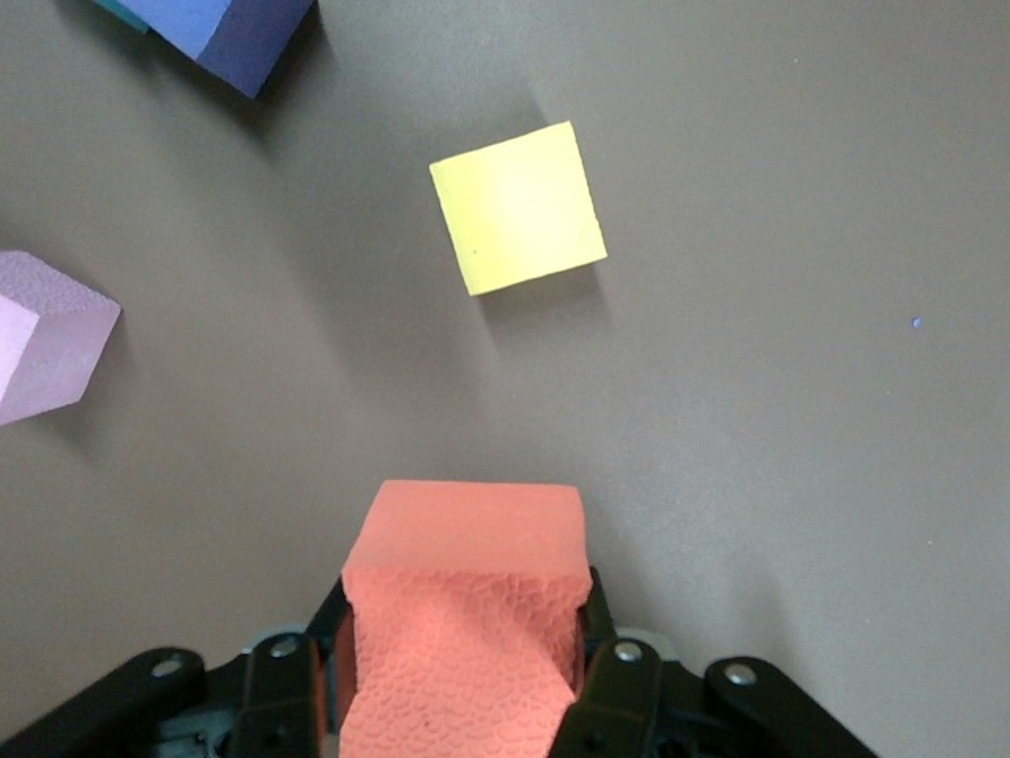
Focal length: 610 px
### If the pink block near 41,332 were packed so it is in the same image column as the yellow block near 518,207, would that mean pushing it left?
no

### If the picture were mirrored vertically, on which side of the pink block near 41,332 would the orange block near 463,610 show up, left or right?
right

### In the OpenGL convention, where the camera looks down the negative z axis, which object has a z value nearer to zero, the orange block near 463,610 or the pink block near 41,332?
the orange block

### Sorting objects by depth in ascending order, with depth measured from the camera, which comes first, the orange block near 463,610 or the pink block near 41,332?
the orange block

